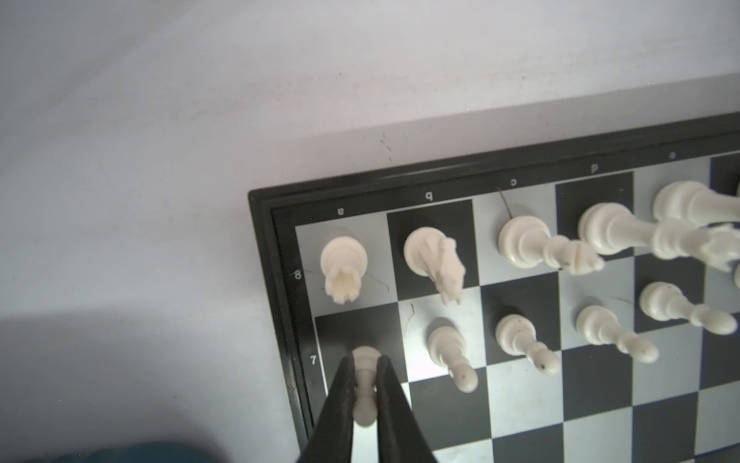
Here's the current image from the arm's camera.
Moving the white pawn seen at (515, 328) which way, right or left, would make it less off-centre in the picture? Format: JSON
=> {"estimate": "left"}
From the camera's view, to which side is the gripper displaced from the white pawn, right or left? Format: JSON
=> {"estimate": "left"}
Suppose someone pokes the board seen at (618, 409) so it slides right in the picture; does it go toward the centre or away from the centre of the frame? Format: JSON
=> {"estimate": "away from the centre"}
